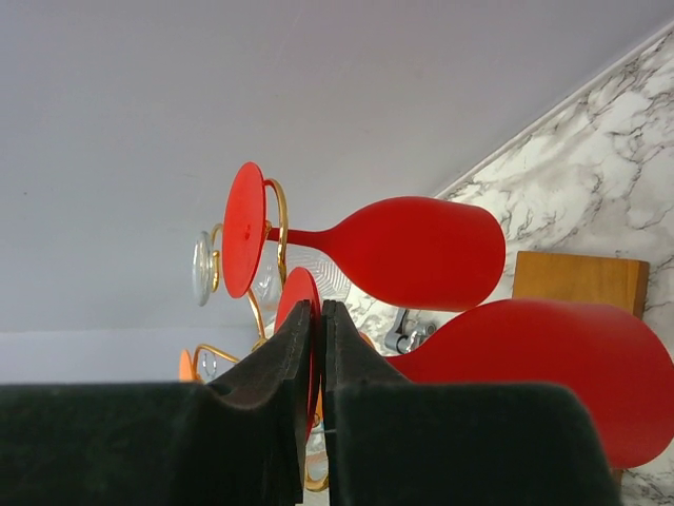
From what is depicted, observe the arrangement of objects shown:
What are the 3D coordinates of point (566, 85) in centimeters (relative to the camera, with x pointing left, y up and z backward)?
(-23.8, 17.9, -43.0)

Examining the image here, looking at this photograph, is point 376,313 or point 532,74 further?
point 376,313

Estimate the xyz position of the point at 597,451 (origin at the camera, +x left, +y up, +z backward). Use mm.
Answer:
(-19, -14, -29)

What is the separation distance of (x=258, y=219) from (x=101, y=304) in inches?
30.39

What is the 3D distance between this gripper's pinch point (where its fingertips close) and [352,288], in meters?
0.618

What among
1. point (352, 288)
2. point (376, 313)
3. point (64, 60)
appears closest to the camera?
point (64, 60)

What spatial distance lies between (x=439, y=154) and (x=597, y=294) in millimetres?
246

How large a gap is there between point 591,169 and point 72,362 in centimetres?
104.3

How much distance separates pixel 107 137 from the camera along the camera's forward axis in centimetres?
41.9

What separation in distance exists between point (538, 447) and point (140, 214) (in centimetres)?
60.9

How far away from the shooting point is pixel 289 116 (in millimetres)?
428

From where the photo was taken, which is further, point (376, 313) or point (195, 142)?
point (376, 313)

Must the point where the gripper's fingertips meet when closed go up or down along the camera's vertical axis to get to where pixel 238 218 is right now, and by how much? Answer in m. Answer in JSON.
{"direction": "up", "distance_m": 0.041}

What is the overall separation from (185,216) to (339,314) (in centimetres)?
51.0

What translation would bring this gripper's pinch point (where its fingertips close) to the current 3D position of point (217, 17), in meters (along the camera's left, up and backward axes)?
(0.090, 0.205, -0.168)

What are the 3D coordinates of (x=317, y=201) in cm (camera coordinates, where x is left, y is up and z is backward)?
(3.3, 7.8, -59.4)

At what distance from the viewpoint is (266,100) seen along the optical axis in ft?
1.325

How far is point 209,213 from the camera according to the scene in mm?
584

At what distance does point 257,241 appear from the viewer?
8.47 inches

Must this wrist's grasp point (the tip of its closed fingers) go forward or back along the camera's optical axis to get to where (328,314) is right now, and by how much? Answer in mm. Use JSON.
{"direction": "back", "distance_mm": 23}

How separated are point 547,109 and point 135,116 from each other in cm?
43.4

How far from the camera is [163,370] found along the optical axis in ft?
3.292

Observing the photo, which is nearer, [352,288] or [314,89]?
[314,89]

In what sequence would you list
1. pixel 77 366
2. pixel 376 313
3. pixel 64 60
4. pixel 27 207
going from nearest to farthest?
pixel 64 60 → pixel 27 207 → pixel 376 313 → pixel 77 366

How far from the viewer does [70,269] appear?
67.3 cm

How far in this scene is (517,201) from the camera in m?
0.480

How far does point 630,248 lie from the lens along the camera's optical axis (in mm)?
373
